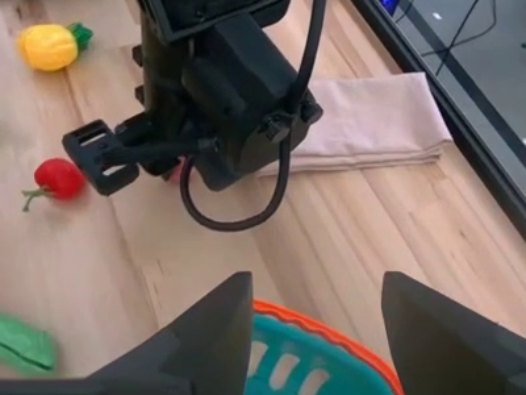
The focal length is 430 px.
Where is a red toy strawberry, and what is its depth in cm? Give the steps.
Pixel: (59, 181)
Edge pixels: (45, 161), (55, 198)
Size in pixels = √((55 - 45)² + (198 - 161)²) = 38 px
True size ≈ 3.4 cm
Depth = focal length · true size / size in pixels = 430 · 3.4 / 38 = 38.5 cm
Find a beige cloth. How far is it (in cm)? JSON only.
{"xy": [382, 129], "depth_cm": 48.9}
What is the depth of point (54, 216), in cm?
39.6
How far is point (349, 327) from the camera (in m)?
0.393
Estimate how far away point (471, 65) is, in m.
1.845
